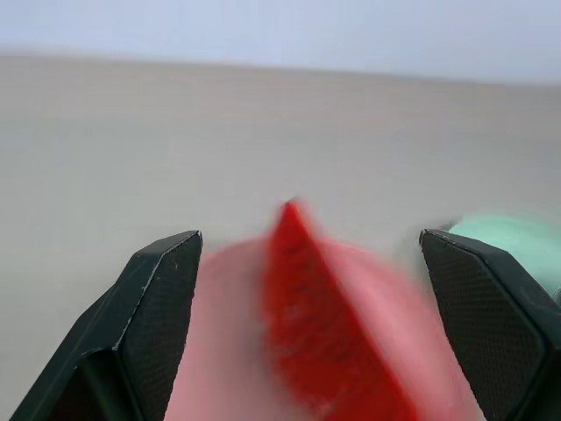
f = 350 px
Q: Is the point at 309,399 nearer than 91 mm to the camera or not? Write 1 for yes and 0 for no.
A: 0
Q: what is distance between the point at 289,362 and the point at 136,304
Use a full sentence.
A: The segment joining the point at 289,362 and the point at 136,304 has a length of 167 mm.
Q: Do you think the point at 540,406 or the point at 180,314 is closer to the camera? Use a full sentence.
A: Depth-wise, of the point at 540,406 and the point at 180,314, the nearer is the point at 540,406.
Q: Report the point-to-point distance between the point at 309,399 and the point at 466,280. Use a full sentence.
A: The 3D distance between the point at 309,399 and the point at 466,280 comes to 149 mm.
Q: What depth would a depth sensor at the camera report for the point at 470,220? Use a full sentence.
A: From the viewpoint of this photo, the point at 470,220 is 304 mm away.
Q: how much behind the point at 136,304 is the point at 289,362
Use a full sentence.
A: With the point at 136,304 set to zero depth, the point at 289,362 sits at 146 mm.
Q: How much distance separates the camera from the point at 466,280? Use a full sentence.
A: The point at 466,280 lies at roughly 78 mm from the camera.
